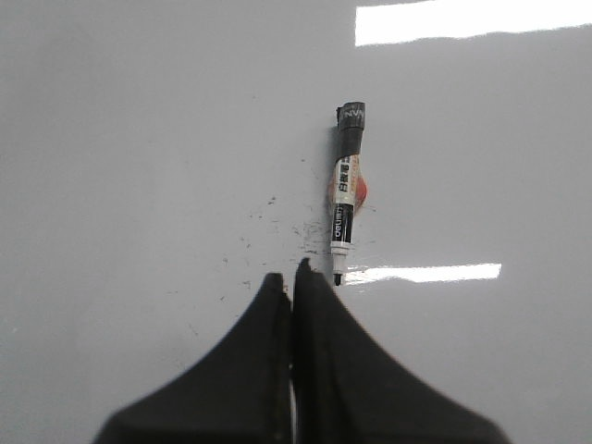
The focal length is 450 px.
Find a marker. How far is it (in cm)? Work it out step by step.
Position in the image: (348, 185)
Edge pixels: (347, 103), (347, 252)
Size in the image = 252 - 103 = 149 px
Actual size ≈ 11.2 cm
Depth = focal length × actual size / size in the image = 450 × 11.2 / 149 = 33.8 cm
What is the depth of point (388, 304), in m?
0.338
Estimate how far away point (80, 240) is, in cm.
35.6
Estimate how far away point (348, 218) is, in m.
0.329
